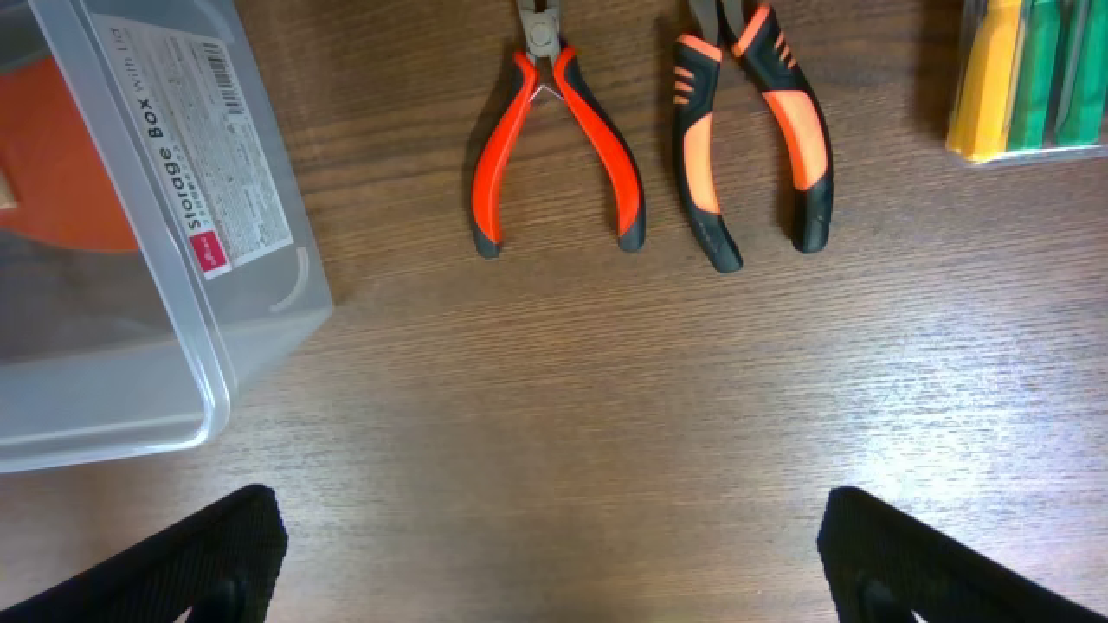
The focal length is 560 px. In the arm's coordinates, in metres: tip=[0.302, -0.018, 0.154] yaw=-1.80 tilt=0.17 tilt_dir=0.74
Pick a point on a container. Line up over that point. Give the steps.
Container: at (167, 295)
Going straight down, the gripper lands at: (604, 269)
Error right in the picture ≈ -0.127 m
Error up in the picture ≈ 0.012 m, after correcting for the viewing angle (in raw pixels, the point is below the landing spot)
Picture right, in the arm's axes = (cos(yaw), sin(yaw)) = (cos(-1.80), sin(-1.80)) = (-0.227, -0.974)
Picture up, in the arm's axes = (-sin(yaw), cos(yaw)) = (0.974, -0.227)
Move = error right · picture right + error up · picture up = -0.127 · (-0.227, -0.974) + 0.012 · (0.974, -0.227) = (0.041, 0.121) m
Target = tip + move = (0.302, -0.018) + (0.041, 0.121) = (0.343, 0.103) m
Length of the move = √(0.041² + 0.121²) = 0.128 m
Lined up already (within 0.02 m)? 0.128 ≥ 0.02, so no
